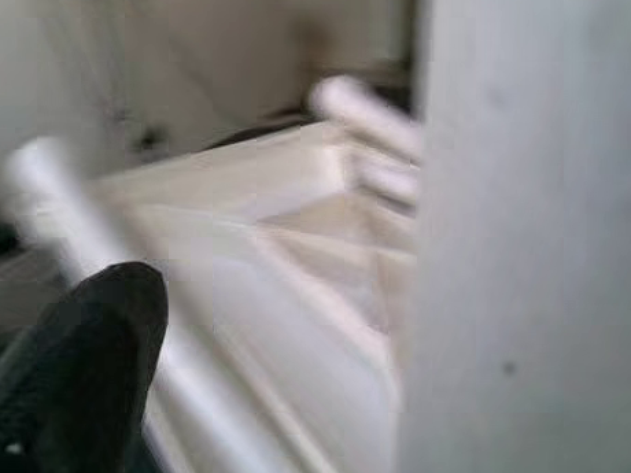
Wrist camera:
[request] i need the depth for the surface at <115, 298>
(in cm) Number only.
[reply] 8.2
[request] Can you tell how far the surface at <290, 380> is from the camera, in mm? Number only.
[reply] 300
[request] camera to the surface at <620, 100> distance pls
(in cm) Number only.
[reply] 4.0
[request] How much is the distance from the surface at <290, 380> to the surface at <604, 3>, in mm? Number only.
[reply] 254
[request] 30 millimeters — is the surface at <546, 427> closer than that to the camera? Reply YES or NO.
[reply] NO
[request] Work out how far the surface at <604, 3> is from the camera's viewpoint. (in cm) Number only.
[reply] 7.7
